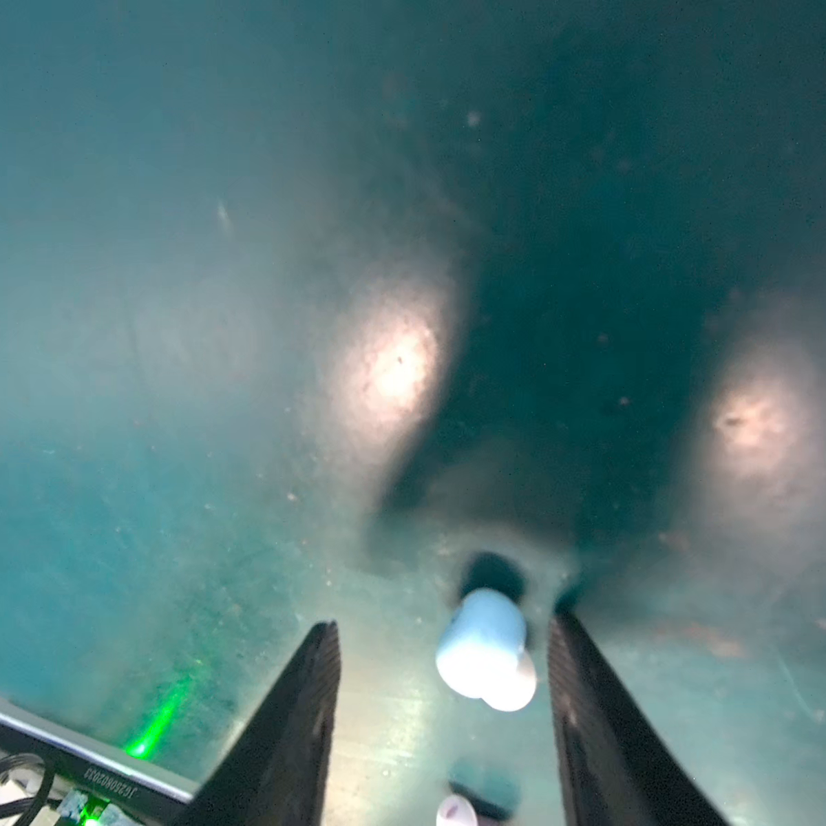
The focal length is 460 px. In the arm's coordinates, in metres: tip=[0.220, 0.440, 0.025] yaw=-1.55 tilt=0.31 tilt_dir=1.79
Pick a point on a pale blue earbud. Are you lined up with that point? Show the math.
Pale blue earbud: pixel (484, 648)
Where the gripper would land: (433, 639)
Gap right in the image ≈ 0.011 m
Gap up in the image ≈ 0.008 m
Image right, in the arm's axes = (cos(yaw), sin(yaw)) = (cos(-1.55), sin(-1.55)) = (0.021, -1.000)
Image up, in the arm's axes = (-sin(yaw), cos(yaw)) = (1.000, 0.021)
Move = gap right × image right + gap up × image up = 0.011 × (0.021, -1.000) + 0.008 × (1.000, 0.021) = (0.008, -0.011) m
Target = tip + move = (0.220, 0.440) + (0.008, -0.011) = (0.228, 0.429) m
Length of the move = √(0.008² + (-0.011)²) = 0.014 m
Lined up (within 0.02 m)? 0.014 < 0.02, so yes
